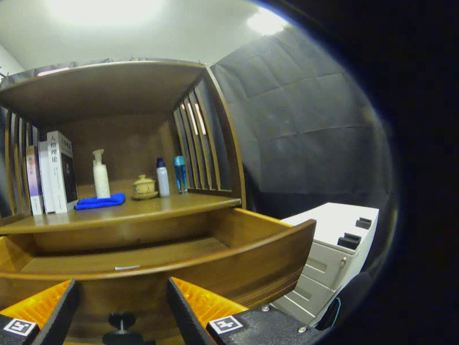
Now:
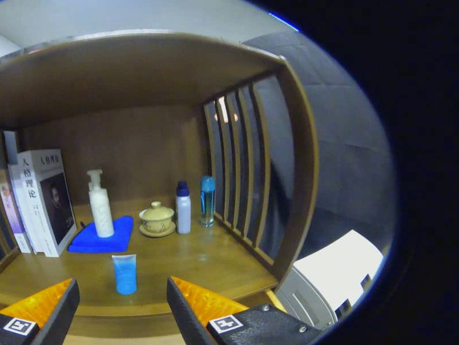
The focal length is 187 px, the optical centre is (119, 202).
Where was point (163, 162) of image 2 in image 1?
[146, 152]
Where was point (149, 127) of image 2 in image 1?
[135, 128]
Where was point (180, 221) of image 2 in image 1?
[161, 186]
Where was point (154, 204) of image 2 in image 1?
[140, 176]
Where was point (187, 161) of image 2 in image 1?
[164, 151]
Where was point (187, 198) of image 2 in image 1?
[164, 168]
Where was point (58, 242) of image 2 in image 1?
[67, 201]
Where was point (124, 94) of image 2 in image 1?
[118, 101]
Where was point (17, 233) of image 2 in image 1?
[34, 195]
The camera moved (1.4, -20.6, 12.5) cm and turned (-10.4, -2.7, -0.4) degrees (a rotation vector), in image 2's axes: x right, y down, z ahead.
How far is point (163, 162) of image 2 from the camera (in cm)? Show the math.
Match in image 1: (146, 152)
Lens distortion: too large to triangulate
Estimated depth: about 48.7 cm
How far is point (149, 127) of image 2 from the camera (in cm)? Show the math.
Match in image 1: (135, 128)
Lens distortion: too large to triangulate
Estimated depth: about 45.5 cm
